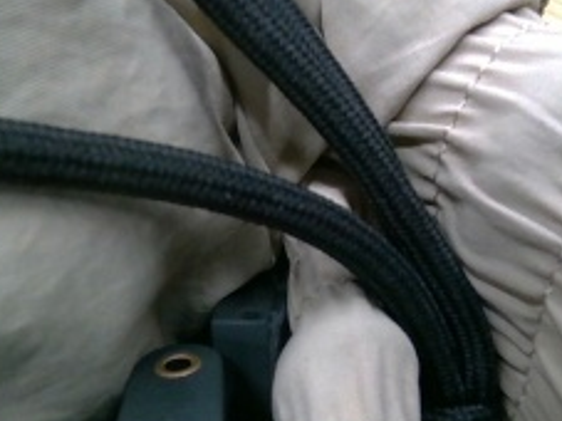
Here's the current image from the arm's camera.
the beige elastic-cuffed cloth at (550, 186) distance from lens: 6 cm
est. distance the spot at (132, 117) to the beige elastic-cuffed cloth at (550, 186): 5 cm
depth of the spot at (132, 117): 7 cm
